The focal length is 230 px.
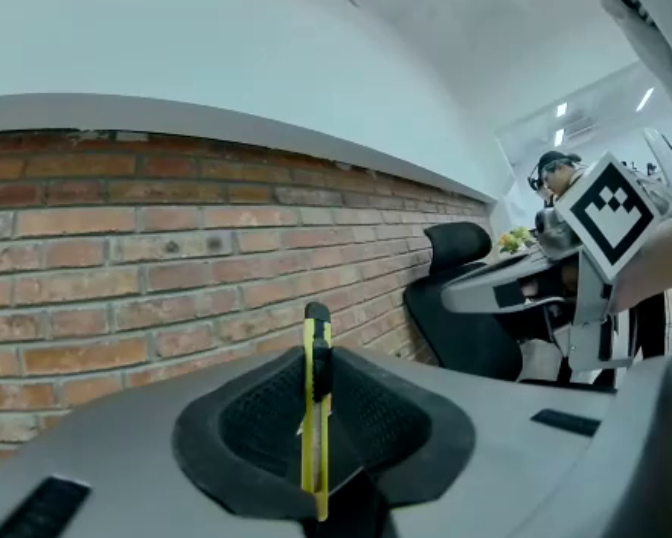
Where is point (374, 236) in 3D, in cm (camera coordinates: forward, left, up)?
(75.9, -12.7, 10.5)

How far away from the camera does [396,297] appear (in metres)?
0.796

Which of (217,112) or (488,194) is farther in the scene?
(488,194)

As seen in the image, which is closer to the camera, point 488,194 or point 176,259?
point 176,259

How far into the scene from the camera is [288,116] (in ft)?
1.363

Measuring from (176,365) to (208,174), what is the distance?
40.8 cm

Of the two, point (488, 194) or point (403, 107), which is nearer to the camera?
point (403, 107)

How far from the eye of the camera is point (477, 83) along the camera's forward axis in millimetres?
1466

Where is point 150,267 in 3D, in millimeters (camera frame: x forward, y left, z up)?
(365, 353, -7)

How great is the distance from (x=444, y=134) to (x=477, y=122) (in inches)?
33.38

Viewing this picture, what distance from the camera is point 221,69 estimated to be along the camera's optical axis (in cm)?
32.0

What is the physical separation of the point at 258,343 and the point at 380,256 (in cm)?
46.8

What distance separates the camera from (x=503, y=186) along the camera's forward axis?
1.572m

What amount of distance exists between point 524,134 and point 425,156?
2314 mm

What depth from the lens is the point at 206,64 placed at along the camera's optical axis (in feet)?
0.985

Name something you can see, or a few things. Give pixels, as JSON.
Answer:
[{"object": "knife", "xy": [316, 415]}]

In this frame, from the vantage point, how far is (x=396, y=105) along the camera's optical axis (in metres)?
0.687

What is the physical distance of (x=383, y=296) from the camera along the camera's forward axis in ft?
2.459
